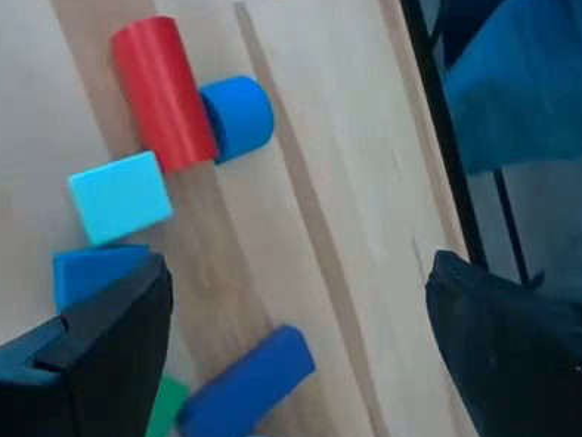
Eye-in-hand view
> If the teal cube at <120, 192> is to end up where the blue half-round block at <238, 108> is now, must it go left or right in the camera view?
Right.
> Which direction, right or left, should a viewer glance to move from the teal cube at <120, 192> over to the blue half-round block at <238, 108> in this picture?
Right.
